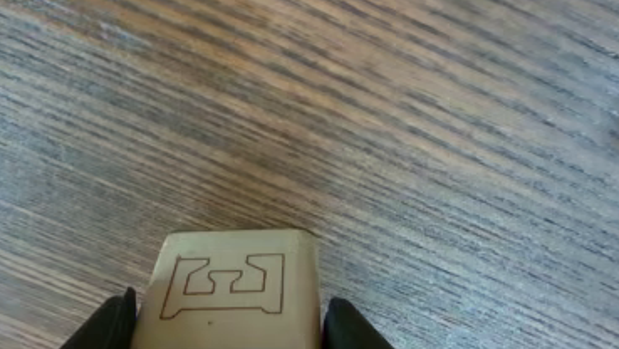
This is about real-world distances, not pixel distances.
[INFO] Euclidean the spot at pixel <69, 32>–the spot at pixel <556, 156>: 3.4 inches
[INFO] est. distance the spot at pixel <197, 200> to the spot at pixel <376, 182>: 1.4 inches
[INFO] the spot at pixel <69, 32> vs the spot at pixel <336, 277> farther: the spot at pixel <336, 277>
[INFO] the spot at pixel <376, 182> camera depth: 4.1 inches
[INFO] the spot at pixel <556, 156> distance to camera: 4.0 inches
